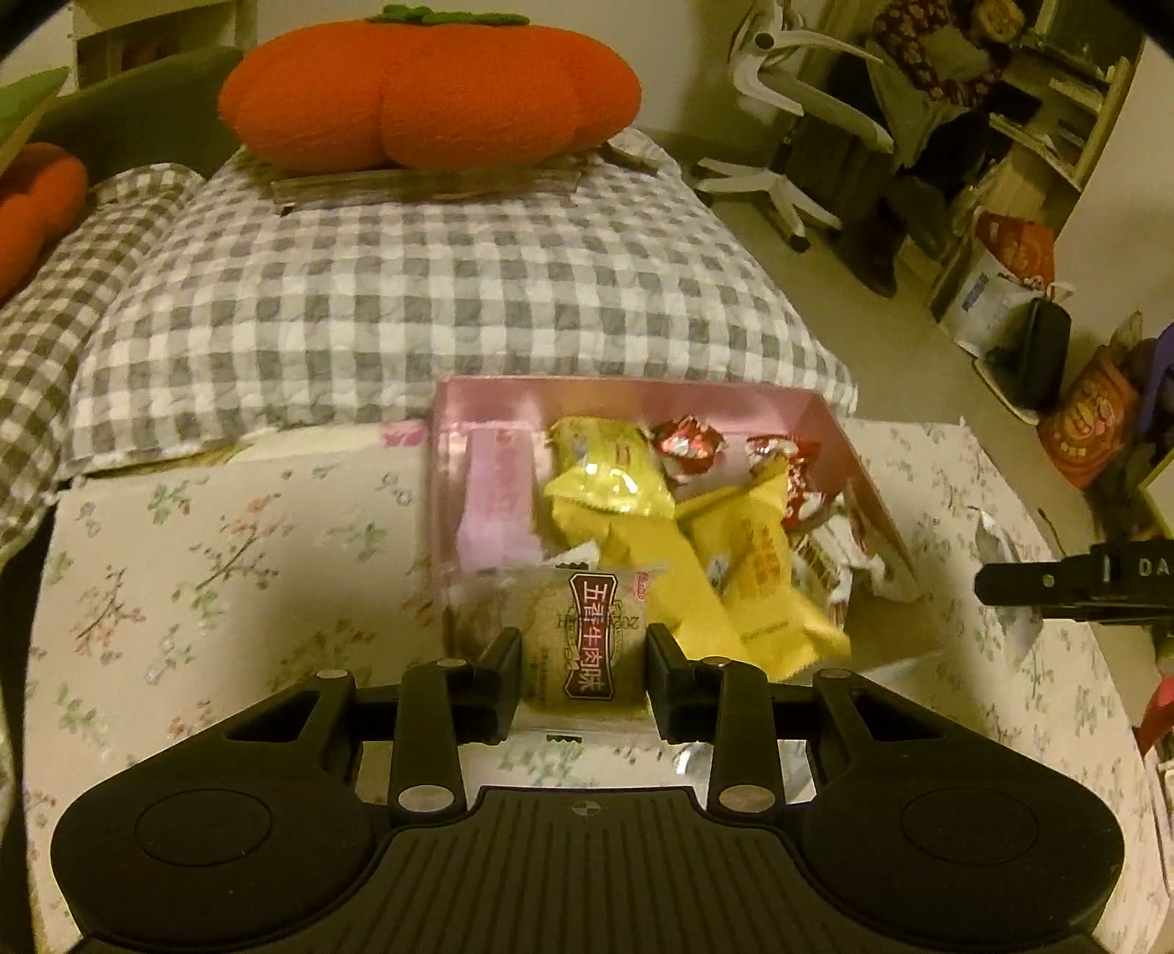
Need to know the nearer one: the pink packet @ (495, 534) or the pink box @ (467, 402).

The pink packet is the nearer one.

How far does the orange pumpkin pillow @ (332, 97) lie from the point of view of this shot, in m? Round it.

It's roughly 0.25 meters from the lens.

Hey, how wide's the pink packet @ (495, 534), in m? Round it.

I'd estimate 0.03 meters.

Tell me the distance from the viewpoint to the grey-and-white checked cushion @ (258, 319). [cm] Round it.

That's 26 centimeters.

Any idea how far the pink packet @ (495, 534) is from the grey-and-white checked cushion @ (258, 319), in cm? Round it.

Estimated: 19 centimeters.

